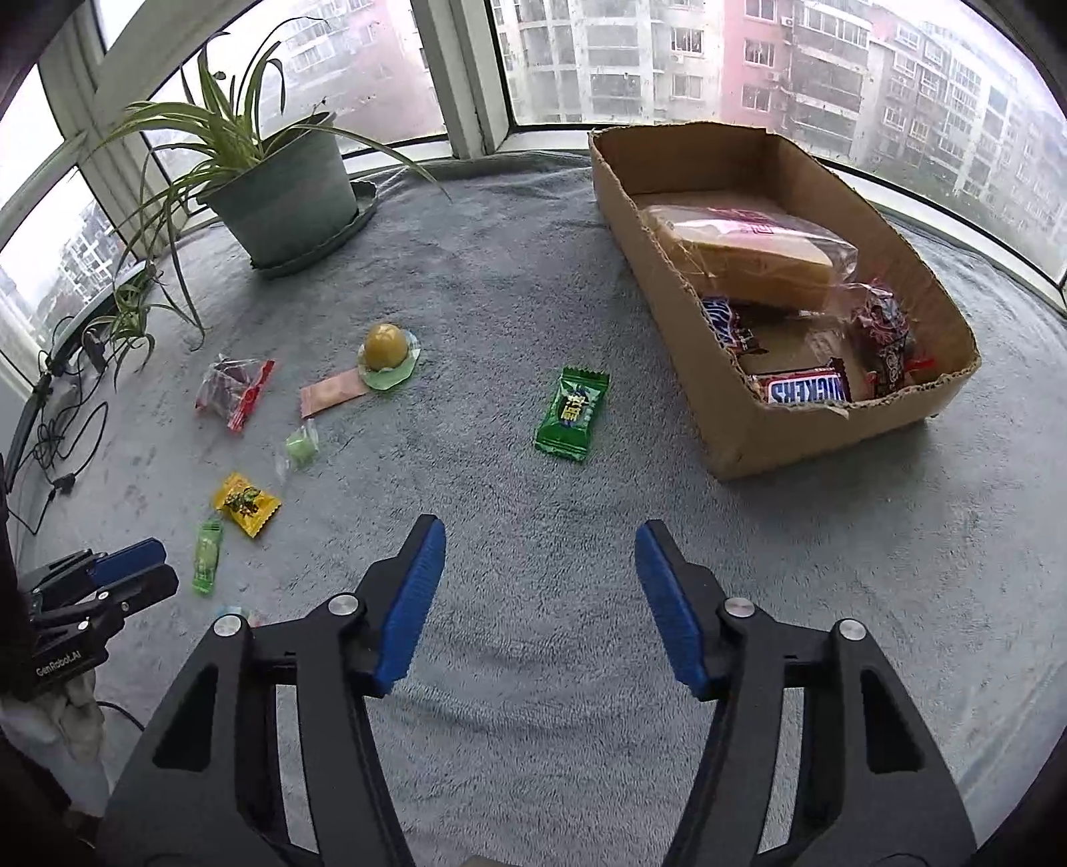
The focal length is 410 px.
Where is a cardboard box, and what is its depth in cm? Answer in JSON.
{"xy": [750, 435], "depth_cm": 13.2}
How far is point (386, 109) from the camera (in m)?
0.355
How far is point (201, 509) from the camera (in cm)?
20.3
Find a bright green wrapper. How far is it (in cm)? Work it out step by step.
Location: (565, 435)
Opposite edges: (551, 405), (593, 418)
Span in pixels = √((593 − 551)² + (418 − 405)²) = 44 px
True span ≈ 2.1 cm
Distance = focal length × true span / span in pixels = 410 × 2.1 / 44 = 19.6 cm
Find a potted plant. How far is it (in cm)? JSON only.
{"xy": [279, 191], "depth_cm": 25.1}
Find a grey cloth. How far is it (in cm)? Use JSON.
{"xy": [539, 733], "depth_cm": 12.7}
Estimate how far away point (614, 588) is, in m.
0.155
